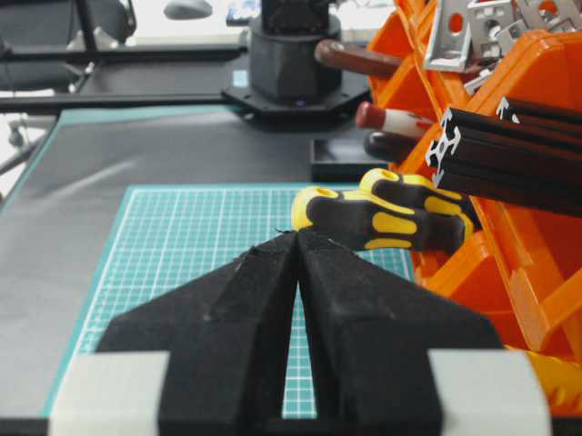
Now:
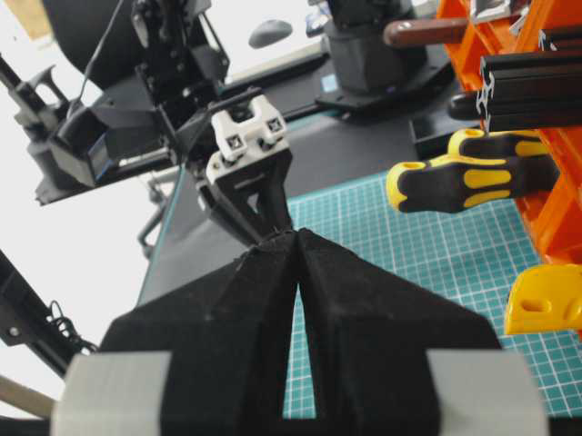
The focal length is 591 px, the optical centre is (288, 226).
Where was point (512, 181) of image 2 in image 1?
[417, 234]
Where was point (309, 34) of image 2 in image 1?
[229, 23]
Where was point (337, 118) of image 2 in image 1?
[240, 116]
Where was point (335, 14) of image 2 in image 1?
[268, 12]
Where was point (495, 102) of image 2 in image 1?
[454, 159]
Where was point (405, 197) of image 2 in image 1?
[310, 223]
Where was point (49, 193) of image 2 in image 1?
out of view
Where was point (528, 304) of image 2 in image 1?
hidden
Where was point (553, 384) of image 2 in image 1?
out of view
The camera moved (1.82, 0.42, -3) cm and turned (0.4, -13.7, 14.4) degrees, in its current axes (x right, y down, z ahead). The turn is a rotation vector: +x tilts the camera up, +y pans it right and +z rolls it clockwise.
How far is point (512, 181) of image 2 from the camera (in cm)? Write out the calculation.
In image 1: (417, 234)
Lens distortion: small
Without the rotation = (417, 234) rotated by (-0.4, 13.7, -14.4) degrees = (573, 185)
Disparity in x = 573 − 512 = 61 px
Pixels from centre = 573 − 288 = 285 px
Depth = (focal length × move right − pixels from centre × move ahead) ÷ disparity = (591 × 1.82 − 285 × (-3)) ÷ 61 = (1075.62 − (-855)) ÷ 61 = 1930.62 ÷ 61 = 31.6 cm
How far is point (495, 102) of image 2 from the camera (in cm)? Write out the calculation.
In image 1: (454, 159)
Lens distortion: small
Without the rotation = (454, 159) rotated by (-0.4, 13.7, -14.4) degrees = (594, 95)
Disparity in x = 594 − 495 = 99 px
Pixels from centre = 594 − 288 = 306 px
Depth = (focal length × move right − pixels from centre × move ahead) ÷ disparity = (591 × 1.82 − 306 × (-3)) ÷ 99 = (1075.62 − (-918)) ÷ 99 = 1993.62 ÷ 99 = 20.1 cm
